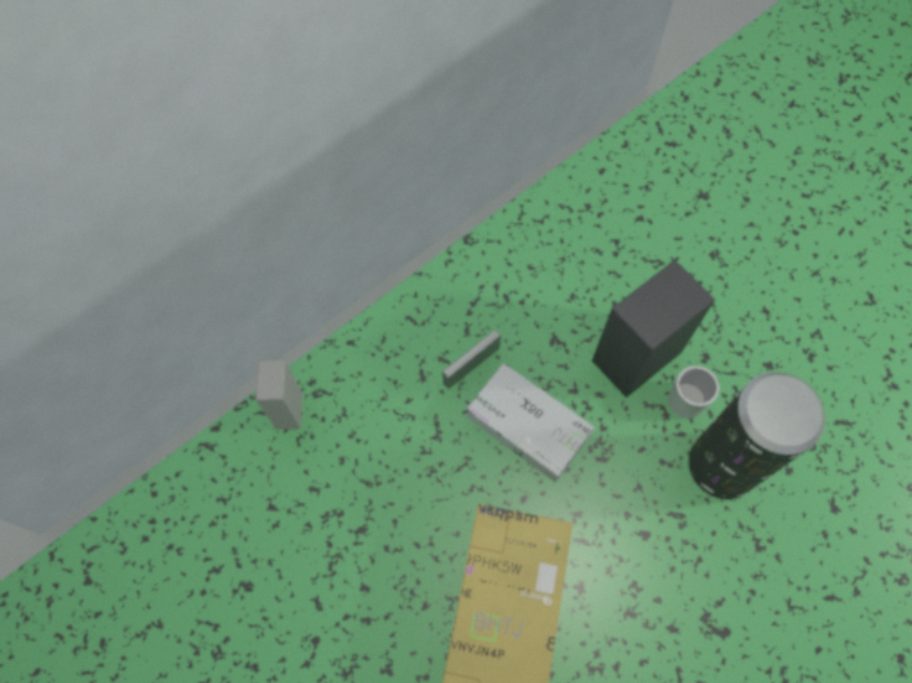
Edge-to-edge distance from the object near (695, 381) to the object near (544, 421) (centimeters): 7
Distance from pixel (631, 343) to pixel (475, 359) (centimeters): 12
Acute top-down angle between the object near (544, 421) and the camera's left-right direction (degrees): 38
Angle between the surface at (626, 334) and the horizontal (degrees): 89
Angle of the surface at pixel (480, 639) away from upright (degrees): 90
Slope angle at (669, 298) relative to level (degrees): 0
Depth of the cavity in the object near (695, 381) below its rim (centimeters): 3
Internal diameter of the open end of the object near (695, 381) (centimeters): 3
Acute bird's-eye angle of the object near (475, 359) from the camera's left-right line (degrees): 40
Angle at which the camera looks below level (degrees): 67
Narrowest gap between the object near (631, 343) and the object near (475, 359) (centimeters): 7
